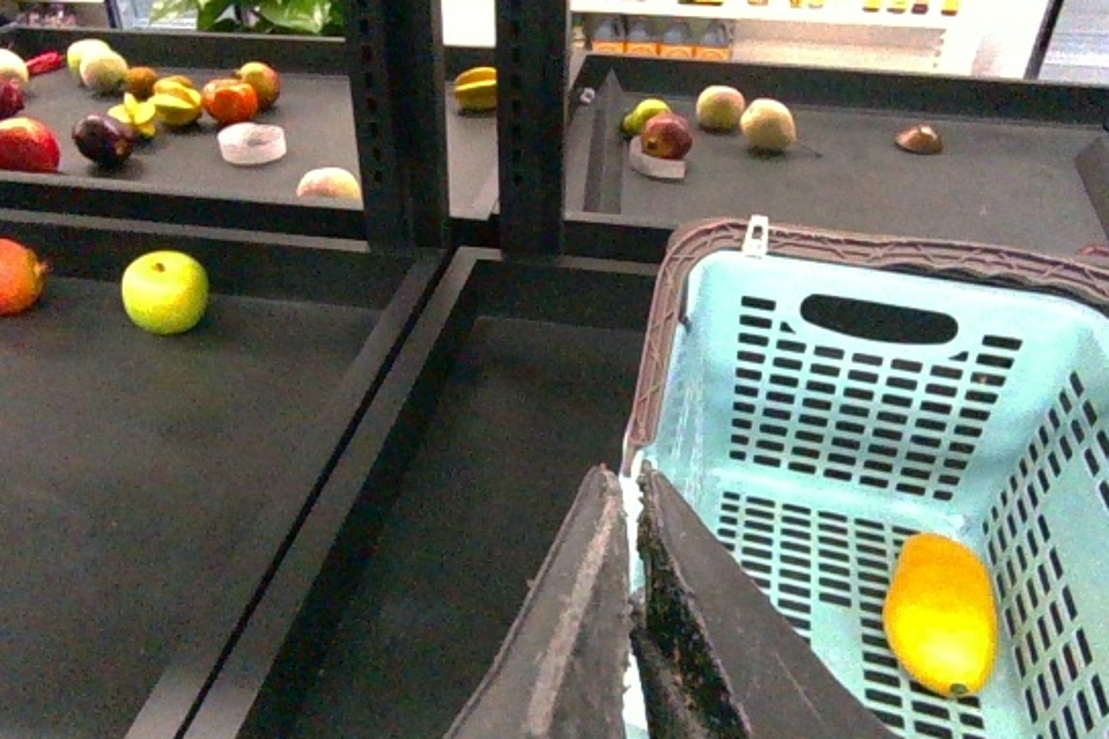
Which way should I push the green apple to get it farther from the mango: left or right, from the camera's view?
left
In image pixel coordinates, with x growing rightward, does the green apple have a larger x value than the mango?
no
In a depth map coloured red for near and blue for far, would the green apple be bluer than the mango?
yes
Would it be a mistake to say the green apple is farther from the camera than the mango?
no
